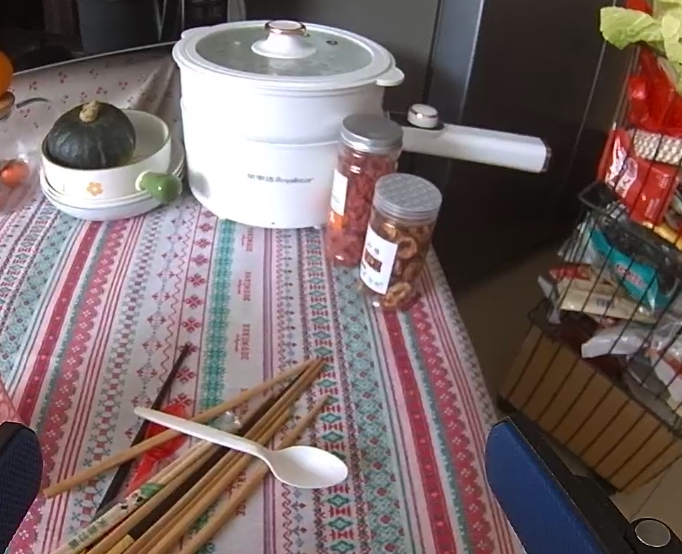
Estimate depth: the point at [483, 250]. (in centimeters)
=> Around 96.0 cm.
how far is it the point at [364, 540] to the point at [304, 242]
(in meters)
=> Around 0.332 m.
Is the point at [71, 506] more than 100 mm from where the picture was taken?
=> Yes.
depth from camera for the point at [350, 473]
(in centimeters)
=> Around 36.7 cm.
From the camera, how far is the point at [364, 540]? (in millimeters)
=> Around 326 mm.
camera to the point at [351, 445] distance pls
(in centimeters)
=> Around 38.4 cm.
